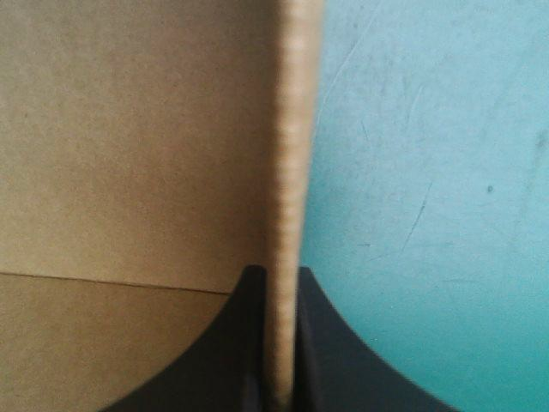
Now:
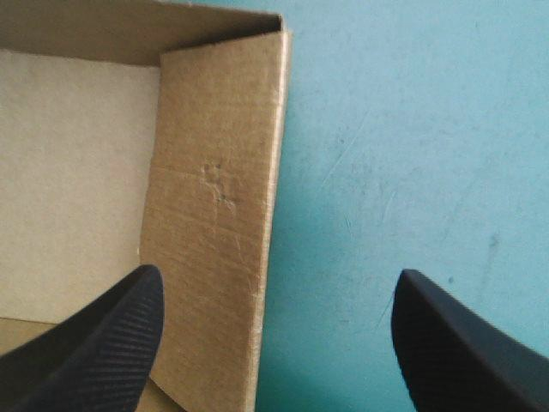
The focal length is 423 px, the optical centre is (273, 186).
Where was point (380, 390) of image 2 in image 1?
[409, 320]
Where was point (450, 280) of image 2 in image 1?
[489, 189]
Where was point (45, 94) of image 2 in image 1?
out of view
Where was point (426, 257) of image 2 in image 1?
[461, 165]
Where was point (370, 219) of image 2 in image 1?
[392, 123]
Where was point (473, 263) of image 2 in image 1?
[517, 168]
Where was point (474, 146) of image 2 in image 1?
[518, 23]
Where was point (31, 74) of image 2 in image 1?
out of view
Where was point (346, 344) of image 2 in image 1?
[367, 271]
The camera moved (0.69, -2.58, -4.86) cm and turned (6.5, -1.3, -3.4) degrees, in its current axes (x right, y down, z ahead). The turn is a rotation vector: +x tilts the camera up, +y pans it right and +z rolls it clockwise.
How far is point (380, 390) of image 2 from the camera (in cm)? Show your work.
Same point in image 1: (409, 320)
Lens distortion: small
Without the rotation = (409, 320) rotated by (-6.5, 1.3, 3.4) degrees = (416, 385)
Shift in x = 416 - 380 = 36 px
Pixels from centre = 416 - 273 = 143 px
Depth = (focal length × move right - pixels from centre × move ahead) / shift = (423 × 0.69 - 143 × (-4.86)) / 36 = (291.87 - (-694.98)) / 36 = 986.85 / 36 = 27.4 cm
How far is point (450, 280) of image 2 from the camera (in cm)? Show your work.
Same point in image 1: (489, 189)
Lens distortion: small
Without the rotation = (489, 189) rotated by (-6.5, 1.3, 3.4) degrees = (501, 251)
Shift in x = 501 - 450 = 51 px
Pixels from centre = 501 - 273 = 228 px
Depth = (focal length × move right - pixels from centre × move ahead) / shift = (423 × 0.69 - 228 × (-4.86)) / 51 = (291.87 - (-1108.08)) / 51 = 1399.95 / 51 = 27.4 cm
